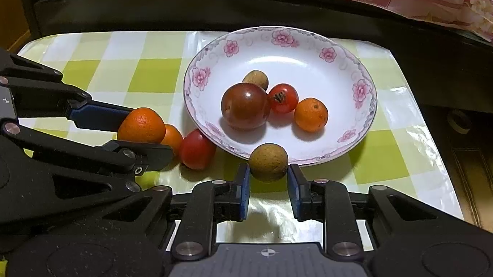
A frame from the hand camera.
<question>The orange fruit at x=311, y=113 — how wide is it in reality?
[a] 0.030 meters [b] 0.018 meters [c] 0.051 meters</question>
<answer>a</answer>
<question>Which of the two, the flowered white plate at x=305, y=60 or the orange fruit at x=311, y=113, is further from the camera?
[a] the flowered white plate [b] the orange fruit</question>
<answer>a</answer>
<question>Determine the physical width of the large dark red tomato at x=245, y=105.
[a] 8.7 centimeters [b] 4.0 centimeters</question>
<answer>b</answer>
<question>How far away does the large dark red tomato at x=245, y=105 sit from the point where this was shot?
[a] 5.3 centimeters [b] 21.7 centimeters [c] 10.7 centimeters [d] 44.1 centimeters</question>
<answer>b</answer>
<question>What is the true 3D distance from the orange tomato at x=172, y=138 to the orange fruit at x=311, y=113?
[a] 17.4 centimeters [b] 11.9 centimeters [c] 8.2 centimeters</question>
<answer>b</answer>
